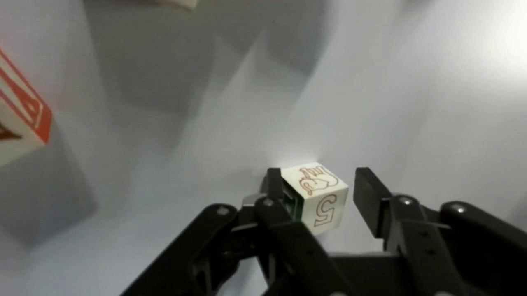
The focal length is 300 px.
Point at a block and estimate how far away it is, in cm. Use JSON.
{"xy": [315, 189], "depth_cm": 15.2}
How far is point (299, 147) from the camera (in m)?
0.175
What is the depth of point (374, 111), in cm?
19.0
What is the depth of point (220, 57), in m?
0.132
